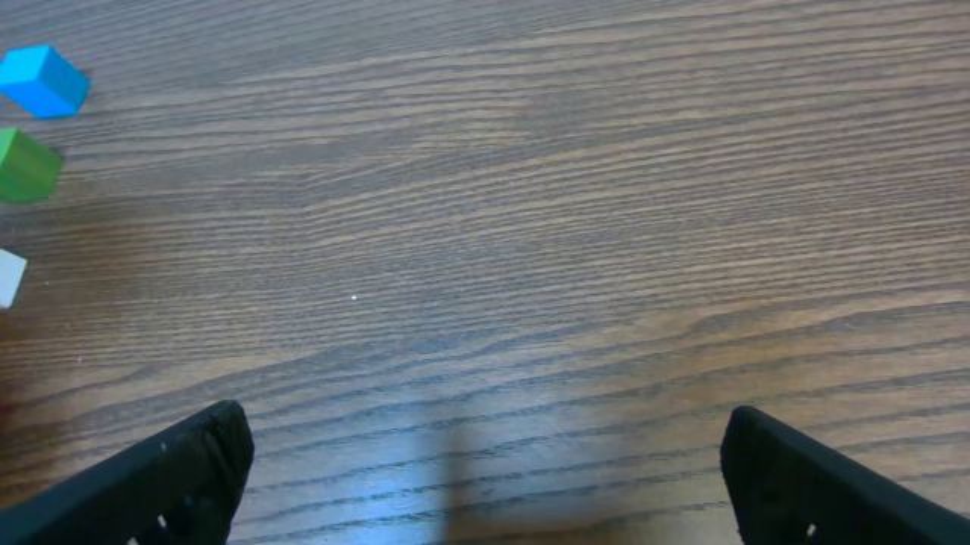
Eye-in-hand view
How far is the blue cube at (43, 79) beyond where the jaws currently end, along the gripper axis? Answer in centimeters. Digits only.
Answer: 21.6
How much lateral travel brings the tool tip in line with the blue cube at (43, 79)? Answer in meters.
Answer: left 0.248
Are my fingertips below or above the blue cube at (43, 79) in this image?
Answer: below
